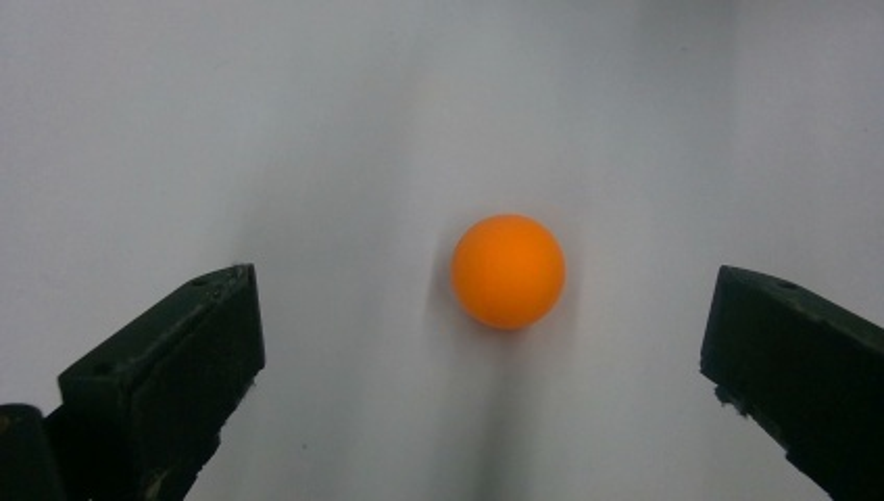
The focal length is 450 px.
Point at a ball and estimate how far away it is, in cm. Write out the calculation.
Position in the image: (507, 272)
Endpoints: (451, 271), (566, 271)
Size in pixels = 566 − 451 = 115 px
Real size ≈ 3.9 cm
Depth = focal length × real size ÷ size in pixels = 450 × 3.9 ÷ 115 = 15.3 cm
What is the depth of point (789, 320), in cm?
6.3
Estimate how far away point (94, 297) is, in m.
0.20
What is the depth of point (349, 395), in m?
0.18
